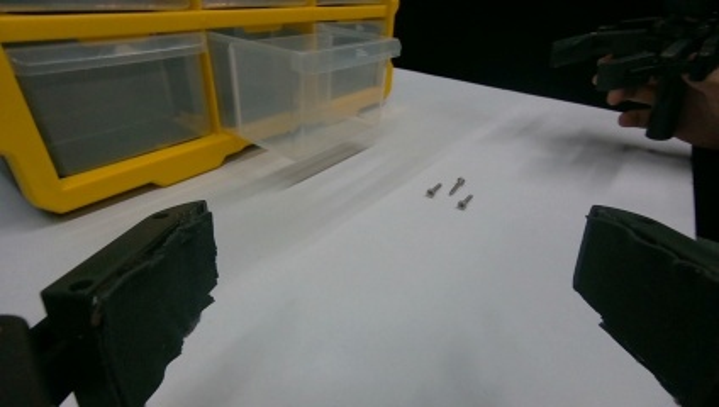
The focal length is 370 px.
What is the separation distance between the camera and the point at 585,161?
0.37 meters

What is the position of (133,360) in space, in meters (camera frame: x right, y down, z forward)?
(-0.038, 0.026, 0.061)

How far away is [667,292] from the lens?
0.224ft

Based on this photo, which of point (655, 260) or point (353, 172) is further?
point (353, 172)

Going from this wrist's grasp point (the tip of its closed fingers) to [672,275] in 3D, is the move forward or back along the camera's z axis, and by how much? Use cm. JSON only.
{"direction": "back", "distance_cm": 4.6}

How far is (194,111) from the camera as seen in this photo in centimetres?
29.7

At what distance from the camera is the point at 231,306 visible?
189 millimetres

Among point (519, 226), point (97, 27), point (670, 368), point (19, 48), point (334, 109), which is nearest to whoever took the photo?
point (670, 368)

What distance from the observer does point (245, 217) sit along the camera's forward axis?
0.26 m

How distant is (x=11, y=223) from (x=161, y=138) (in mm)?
107

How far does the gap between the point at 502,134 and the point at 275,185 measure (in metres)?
0.27

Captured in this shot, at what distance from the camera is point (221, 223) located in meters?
0.25

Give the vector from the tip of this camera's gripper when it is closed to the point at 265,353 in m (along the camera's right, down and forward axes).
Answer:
(-0.053, 0.061, 0.054)

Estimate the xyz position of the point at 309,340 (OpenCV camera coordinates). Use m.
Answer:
(-0.024, 0.065, 0.175)

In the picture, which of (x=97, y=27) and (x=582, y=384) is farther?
(x=97, y=27)

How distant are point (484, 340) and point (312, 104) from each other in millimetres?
188

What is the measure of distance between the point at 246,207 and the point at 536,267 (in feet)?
0.66

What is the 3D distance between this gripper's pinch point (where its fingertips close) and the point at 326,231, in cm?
13.9

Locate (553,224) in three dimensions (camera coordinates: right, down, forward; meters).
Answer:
(0.144, 0.015, 0.272)

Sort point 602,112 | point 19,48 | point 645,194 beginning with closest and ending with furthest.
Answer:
1. point 19,48
2. point 645,194
3. point 602,112

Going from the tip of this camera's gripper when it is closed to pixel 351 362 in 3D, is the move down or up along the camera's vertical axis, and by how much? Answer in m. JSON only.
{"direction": "down", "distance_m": 0.065}

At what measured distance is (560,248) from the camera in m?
0.25

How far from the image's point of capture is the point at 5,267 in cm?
20.0

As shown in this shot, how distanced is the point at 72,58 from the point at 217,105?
106 mm

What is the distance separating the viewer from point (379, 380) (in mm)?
160

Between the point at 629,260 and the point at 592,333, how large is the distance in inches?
5.68

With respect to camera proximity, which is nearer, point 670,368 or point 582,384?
point 670,368
